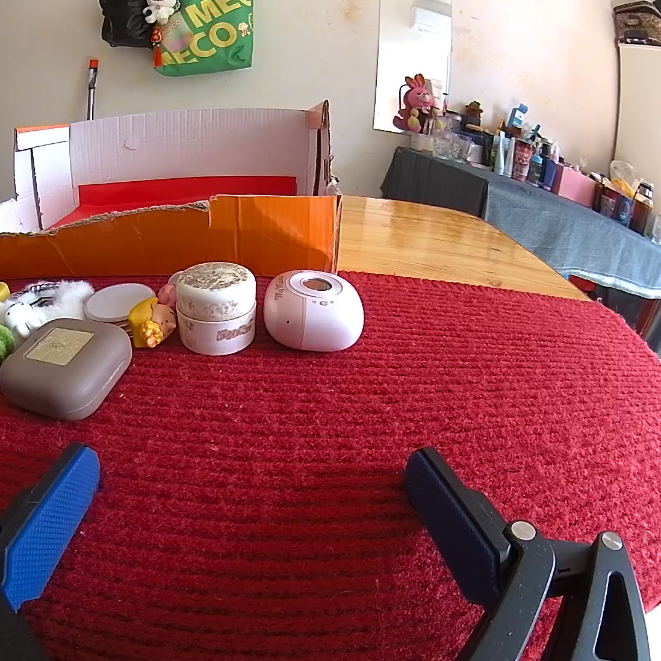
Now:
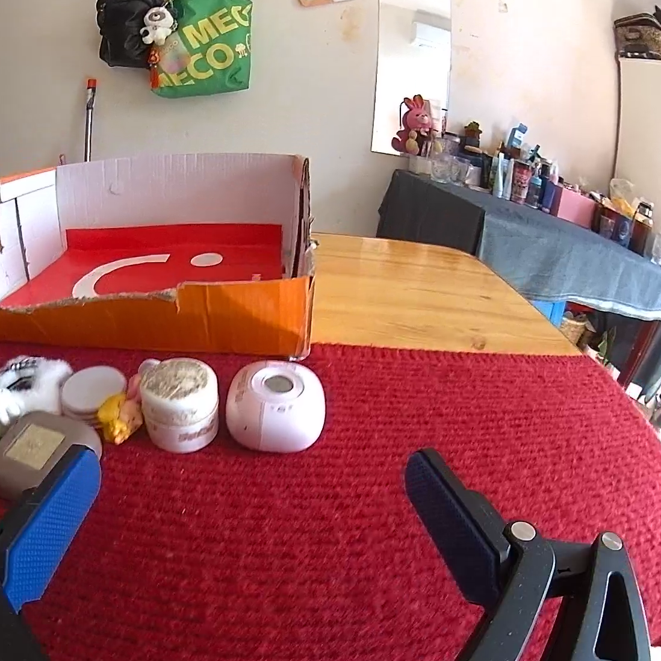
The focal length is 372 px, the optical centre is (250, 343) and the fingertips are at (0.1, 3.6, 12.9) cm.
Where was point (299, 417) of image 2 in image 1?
[341, 312]
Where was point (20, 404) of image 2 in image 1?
[41, 317]
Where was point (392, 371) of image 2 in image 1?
[418, 295]
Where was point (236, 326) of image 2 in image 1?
[266, 243]
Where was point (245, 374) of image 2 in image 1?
[281, 278]
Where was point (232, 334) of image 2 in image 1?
[261, 252]
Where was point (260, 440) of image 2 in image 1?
[303, 336]
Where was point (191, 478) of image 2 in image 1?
[231, 377]
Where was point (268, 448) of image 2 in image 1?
[311, 346]
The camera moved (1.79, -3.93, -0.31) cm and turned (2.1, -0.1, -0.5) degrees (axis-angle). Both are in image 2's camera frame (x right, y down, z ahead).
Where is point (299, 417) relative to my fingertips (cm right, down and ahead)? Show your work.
Match in image 1: (341, 312)
Lens distortion: small
With the camera's turn undone = (341, 312) rotated by (-2.1, 0.1, 0.5) degrees = (342, 326)
Shift in y = 326 − 417 = -91 px
Pixels from centre = 326 − 343 = -17 px
Depth = (focal length × move down − pixels from centre × move ahead) / shift = (372 × (-3.93) − (-17) × (-0.31)) / (-91) = (-1461.96 − 5.27) / (-91) = -1467.23 / (-91) = 16.1 cm
Right of the camera = (x − centre x) × depth / focal length = (299 − 250) × 16.1 / 372 = 2.1 cm
Down from the camera = (y − centre y) × depth / focal length = (417 − 343) × 16.1 / 372 = 3.2 cm
From the fingertips = (right, down, depth) − fingertips = (2.1, 3.2, 16.1) − (0.1, 3.6, 12.9) = (2.0, -0.4, 3.2) cm
Would closing now pinch that exact spot? no
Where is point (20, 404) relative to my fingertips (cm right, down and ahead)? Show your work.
Match in image 1: (41, 317)
Lens distortion: too large to triangulate
Estimated depth ≈ 16.5 cm
Right of the camera ≈ -12.0 cm
Down from the camera ≈ 3.2 cm
From the fingertips = (right, down, depth) − fingertips = (-12.0, 3.2, 16.5) − (0.1, 3.6, 12.9) = (-12.1, -0.4, 3.6) cm
Would closing now pinch that exact spot? no
